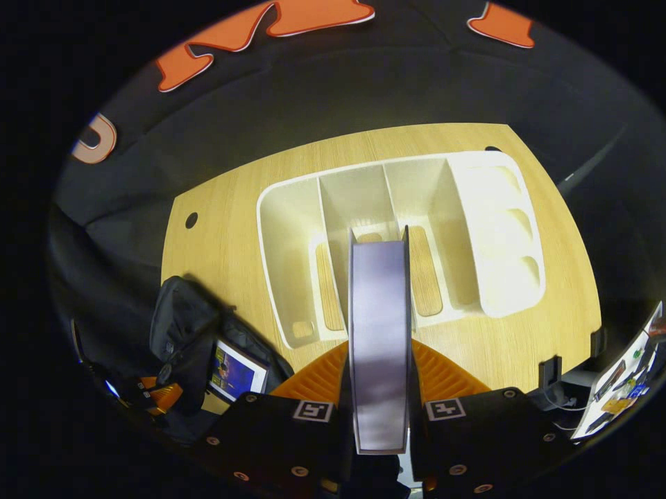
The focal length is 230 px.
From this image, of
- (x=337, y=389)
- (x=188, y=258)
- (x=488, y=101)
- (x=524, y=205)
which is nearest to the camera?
(x=337, y=389)

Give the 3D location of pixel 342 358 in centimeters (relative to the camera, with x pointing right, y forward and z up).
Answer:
(0.3, 11.7, -7.2)

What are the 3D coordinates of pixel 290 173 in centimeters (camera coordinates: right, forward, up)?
(-11.2, 52.3, 21.1)

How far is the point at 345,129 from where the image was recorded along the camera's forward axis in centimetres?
48.4

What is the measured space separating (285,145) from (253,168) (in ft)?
0.388

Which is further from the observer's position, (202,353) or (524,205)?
(202,353)

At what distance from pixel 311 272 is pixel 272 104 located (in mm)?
396

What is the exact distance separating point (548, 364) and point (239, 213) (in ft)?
2.634

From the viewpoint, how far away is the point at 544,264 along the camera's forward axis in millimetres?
301

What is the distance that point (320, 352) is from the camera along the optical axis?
371mm

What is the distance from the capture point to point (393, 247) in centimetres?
11.7

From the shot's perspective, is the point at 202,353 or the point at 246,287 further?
the point at 246,287

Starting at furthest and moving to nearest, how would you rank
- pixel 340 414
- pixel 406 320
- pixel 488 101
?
pixel 488 101
pixel 406 320
pixel 340 414

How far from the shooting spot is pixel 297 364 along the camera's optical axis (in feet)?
1.232

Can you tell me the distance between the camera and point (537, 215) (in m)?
0.330

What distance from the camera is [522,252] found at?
0.636 ft

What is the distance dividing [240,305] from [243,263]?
10.5cm

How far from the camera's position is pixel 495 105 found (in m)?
0.333

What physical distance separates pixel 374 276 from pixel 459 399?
80mm

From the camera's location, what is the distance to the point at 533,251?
0.188 metres

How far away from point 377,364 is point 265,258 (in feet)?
0.696

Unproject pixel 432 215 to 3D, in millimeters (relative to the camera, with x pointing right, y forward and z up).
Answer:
(171, 360, 70)

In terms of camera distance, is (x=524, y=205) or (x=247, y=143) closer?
(x=524, y=205)
